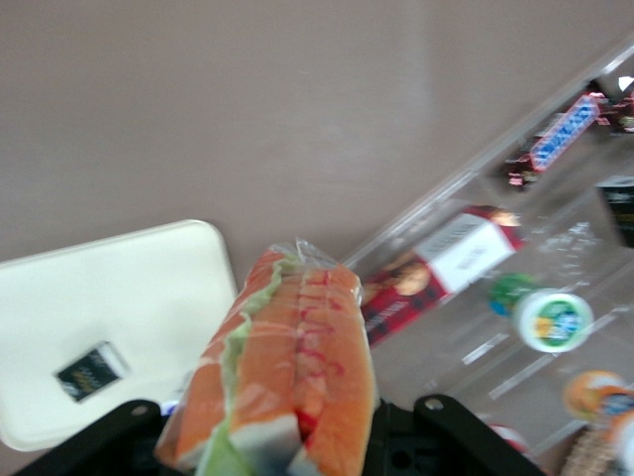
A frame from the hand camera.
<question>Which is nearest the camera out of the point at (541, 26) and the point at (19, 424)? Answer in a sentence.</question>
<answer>The point at (541, 26) and the point at (19, 424) differ in depth, and the closer of them is the point at (541, 26).</answer>
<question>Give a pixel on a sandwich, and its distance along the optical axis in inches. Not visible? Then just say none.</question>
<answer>(281, 367), 3 in</answer>
